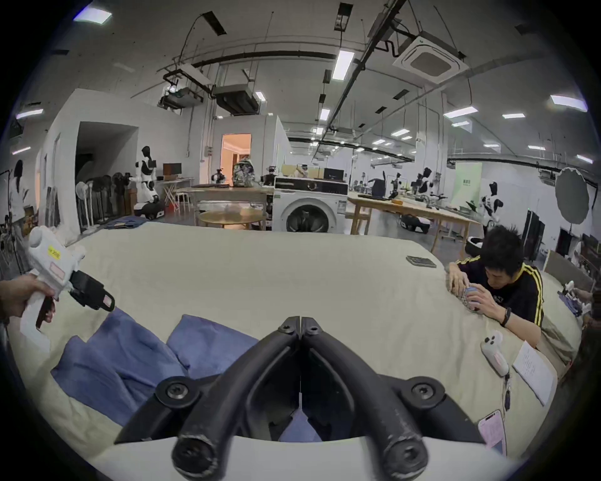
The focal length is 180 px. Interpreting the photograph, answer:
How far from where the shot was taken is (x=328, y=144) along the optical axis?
7.086 m

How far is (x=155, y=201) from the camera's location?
2845 millimetres

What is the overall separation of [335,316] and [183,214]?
4159 mm

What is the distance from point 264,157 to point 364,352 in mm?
6468

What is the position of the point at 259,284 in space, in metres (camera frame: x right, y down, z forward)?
(-0.113, 0.122, 0.479)

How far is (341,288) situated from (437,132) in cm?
741.4

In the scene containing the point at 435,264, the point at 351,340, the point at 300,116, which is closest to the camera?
the point at 351,340

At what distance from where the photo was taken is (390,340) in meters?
0.308

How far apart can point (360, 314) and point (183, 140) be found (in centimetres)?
697.7

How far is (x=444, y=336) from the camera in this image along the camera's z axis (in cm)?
29.1

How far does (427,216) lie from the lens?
140.8cm

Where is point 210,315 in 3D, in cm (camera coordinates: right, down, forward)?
(-19.9, 16.5, 34.0)

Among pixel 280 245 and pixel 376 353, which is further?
pixel 280 245

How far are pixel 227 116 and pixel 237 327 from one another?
23.977 feet

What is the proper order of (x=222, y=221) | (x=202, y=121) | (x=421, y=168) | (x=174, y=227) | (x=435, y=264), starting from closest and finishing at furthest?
(x=435, y=264)
(x=174, y=227)
(x=222, y=221)
(x=202, y=121)
(x=421, y=168)

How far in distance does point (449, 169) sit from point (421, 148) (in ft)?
4.285

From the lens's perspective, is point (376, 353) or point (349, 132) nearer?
point (376, 353)

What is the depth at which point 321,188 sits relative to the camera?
4.389ft

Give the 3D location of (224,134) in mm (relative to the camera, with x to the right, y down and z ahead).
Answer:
(-2745, -3859, 5370)

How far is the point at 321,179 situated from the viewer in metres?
1.340

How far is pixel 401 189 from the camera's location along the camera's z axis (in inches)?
222.49

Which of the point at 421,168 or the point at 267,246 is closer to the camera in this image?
the point at 267,246

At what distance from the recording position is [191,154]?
15.987ft
